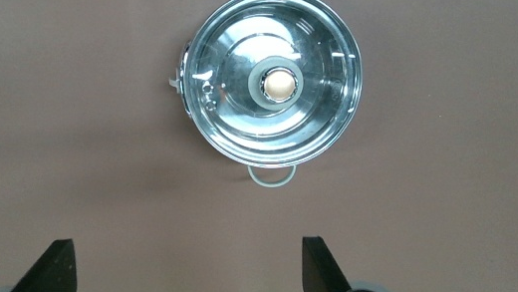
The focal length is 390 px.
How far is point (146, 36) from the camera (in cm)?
63.8
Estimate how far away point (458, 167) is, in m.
0.680
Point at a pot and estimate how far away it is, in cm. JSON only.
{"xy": [268, 80], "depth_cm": 47.4}
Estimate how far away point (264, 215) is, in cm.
68.8
